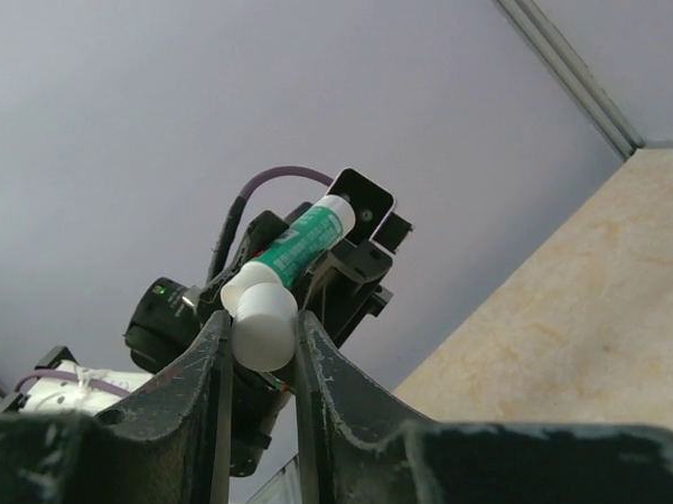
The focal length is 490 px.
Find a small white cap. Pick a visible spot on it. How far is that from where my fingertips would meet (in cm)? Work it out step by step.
Where the fingertips would meet: at (268, 321), depth ≈ 14.9 cm
Small white cap: at (262, 328), depth ≈ 13.6 cm
Forward = object depth − fingertip depth = 13.6 − 14.9 = -1.3 cm
Right of the fingertips ≈ -0.1 cm
Down from the fingertips ≈ 0.0 cm
Distance = √(forward² + right² + down²) = √((-1.3)² + (-0.1)² + 0.0²) = 1.3 cm
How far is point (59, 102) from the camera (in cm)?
71.3
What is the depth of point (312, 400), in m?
0.096
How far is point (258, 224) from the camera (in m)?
0.183
